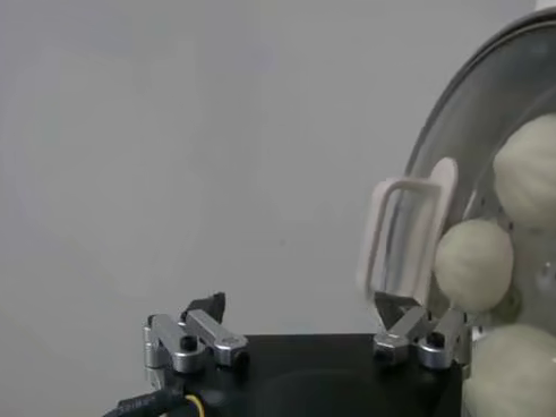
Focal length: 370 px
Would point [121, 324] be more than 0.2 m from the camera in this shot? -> Yes
